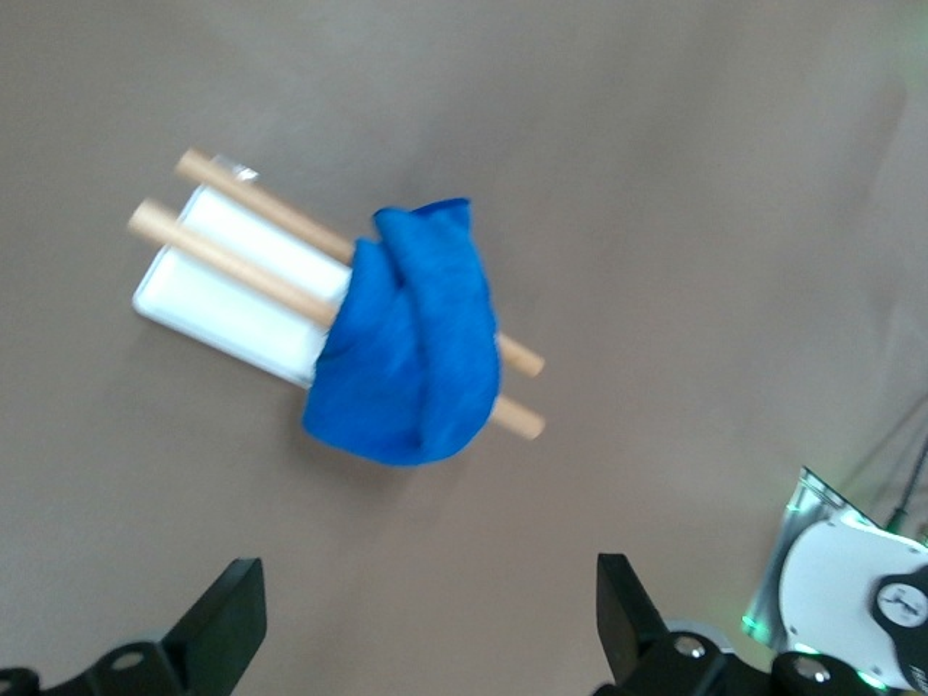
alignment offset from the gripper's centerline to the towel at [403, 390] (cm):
left: 2.4 and up: 3.1
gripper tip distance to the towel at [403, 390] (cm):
14.3
